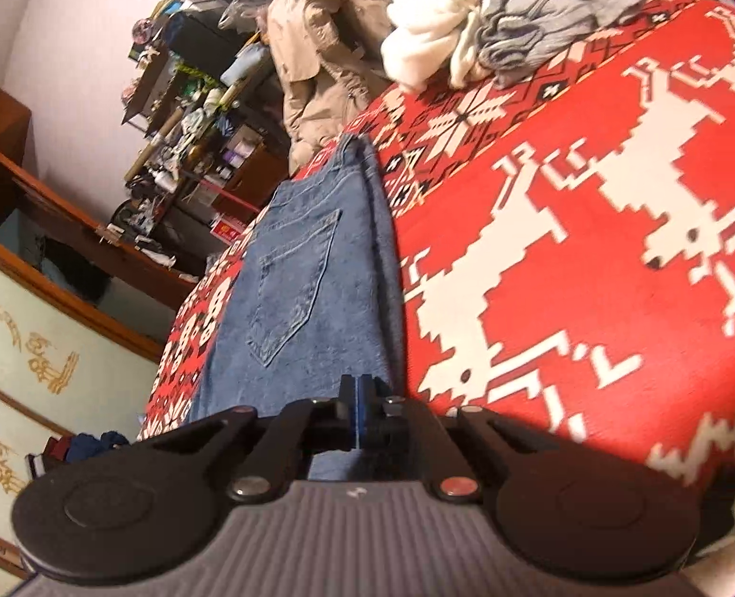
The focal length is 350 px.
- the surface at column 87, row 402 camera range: 133 centimeters
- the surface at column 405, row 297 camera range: 21 centimeters
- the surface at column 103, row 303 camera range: 277 centimeters
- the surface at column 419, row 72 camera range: 28 centimeters
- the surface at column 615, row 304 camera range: 11 centimeters
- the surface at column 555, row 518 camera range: 4 centimeters
